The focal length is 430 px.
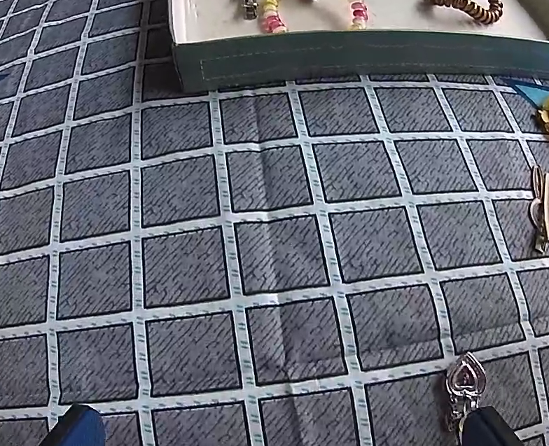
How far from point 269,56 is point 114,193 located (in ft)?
0.341

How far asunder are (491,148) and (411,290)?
0.101 meters

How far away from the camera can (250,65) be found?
21.7cm

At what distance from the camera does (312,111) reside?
0.733ft

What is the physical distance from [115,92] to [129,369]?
15.7cm

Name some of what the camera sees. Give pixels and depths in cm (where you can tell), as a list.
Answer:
- tray (384, 51): 21.9 cm
- tablecloth (207, 225): 19.2 cm
- beaded bracelet (314, 5)

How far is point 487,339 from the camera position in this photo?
168 millimetres

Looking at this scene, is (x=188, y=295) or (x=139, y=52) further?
(x=139, y=52)

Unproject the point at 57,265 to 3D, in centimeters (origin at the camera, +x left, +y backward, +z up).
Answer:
(10.2, -18.5, -1.7)

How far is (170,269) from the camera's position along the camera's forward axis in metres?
0.184

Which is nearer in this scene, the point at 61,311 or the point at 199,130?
the point at 61,311

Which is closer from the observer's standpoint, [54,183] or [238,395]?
[238,395]

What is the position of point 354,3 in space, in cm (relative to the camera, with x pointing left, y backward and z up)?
(-4.8, -24.1, 13.8)

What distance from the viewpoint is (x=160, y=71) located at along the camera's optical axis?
0.239 m

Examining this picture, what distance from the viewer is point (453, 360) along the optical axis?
0.165 m

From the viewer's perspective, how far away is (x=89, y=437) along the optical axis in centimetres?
9.1

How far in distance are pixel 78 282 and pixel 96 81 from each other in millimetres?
130

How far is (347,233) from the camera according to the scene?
19.2 cm
